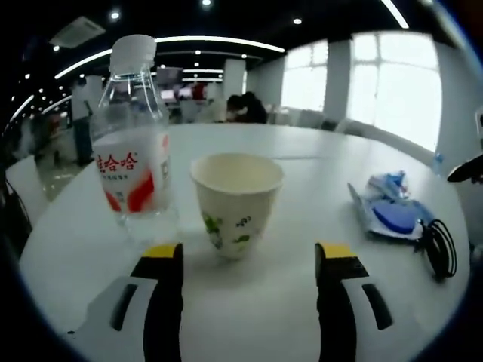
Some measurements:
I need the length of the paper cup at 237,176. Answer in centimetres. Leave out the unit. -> 8.0
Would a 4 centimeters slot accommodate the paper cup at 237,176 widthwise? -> no
